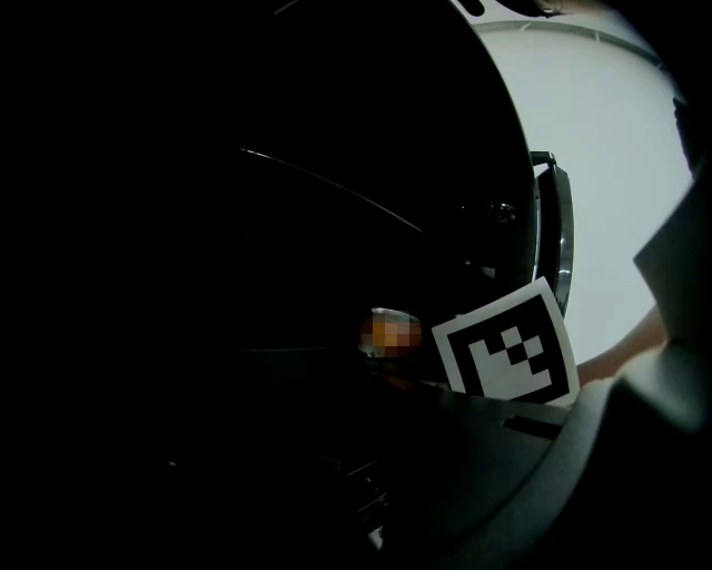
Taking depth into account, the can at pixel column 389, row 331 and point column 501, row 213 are 21.9 centimeters apart.
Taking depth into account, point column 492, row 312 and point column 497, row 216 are 20.0 centimeters apart.
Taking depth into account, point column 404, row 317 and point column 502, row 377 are 10.0 centimeters apart.
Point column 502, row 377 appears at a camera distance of 5.8 centimeters.
